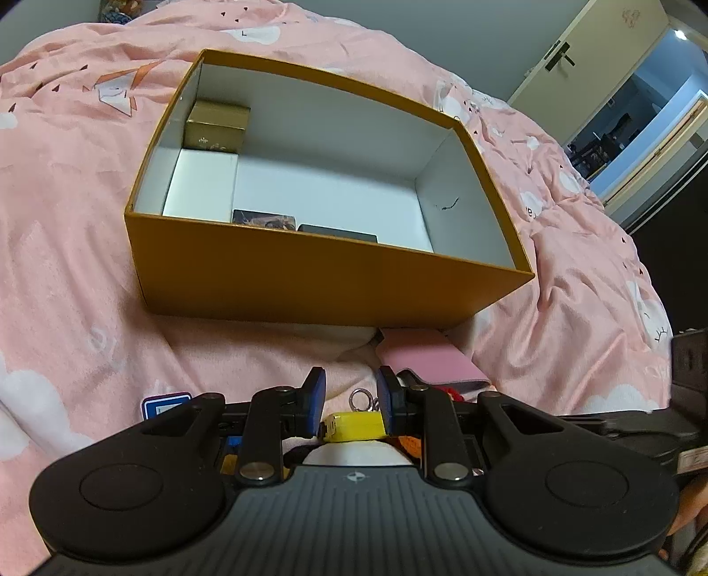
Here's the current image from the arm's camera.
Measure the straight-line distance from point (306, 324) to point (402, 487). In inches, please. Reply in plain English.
Taking depth into account, point (306, 324) and point (402, 487) are 8.7 inches apart.

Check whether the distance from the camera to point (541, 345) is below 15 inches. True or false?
True.

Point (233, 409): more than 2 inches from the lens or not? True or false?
True.

